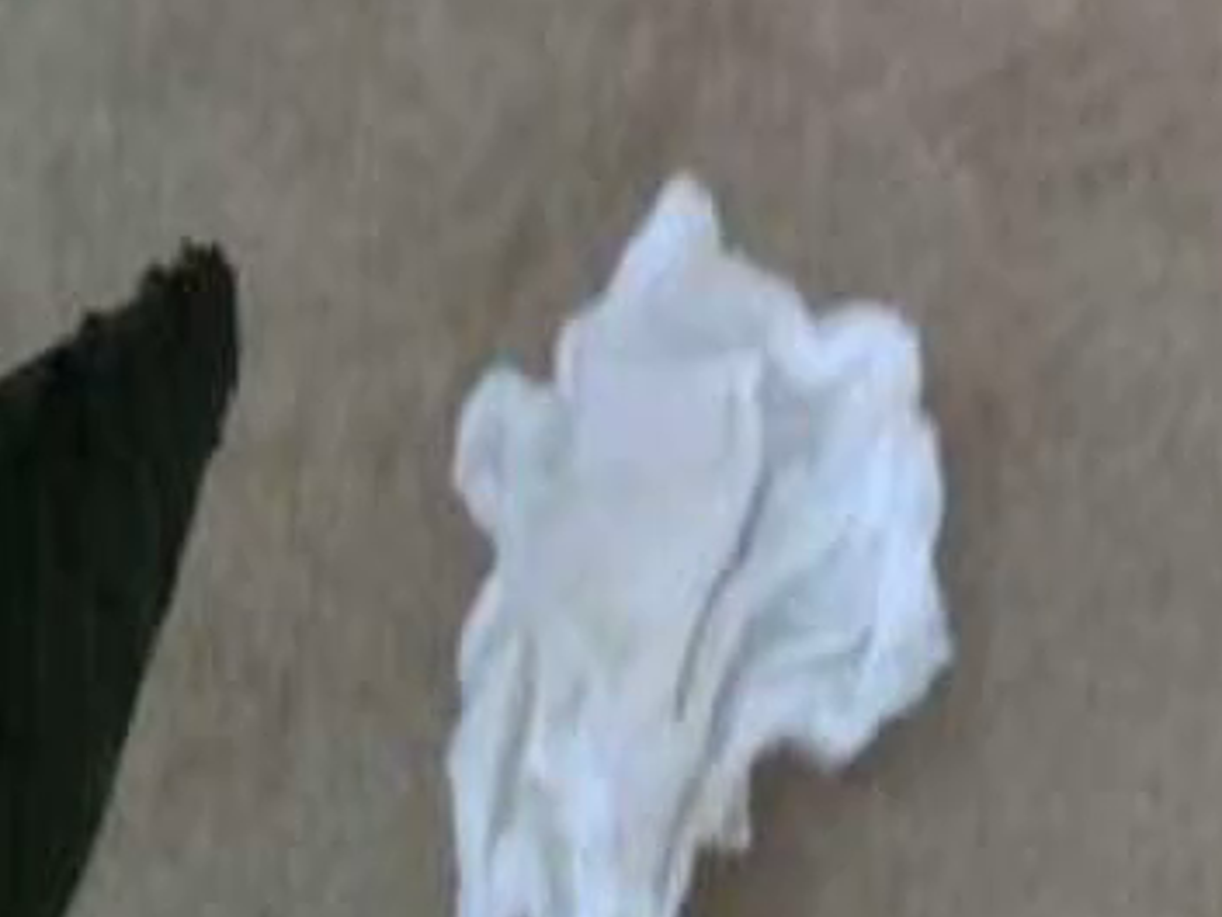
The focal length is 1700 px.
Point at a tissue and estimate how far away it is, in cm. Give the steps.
Pixel: (692, 616)
Edge pixels: (462, 629), (948, 640)
Apparent span = sqrt((948 - 462)^2 + (640 - 629)^2) = 486 px
Physical span ≈ 8.2 cm
Distance from the camera = focal length * physical span / apparent span = 1700 * 8.2 / 486 = 28.7 cm
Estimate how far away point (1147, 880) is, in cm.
27.2
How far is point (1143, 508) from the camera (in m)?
0.294
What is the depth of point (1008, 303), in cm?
31.4
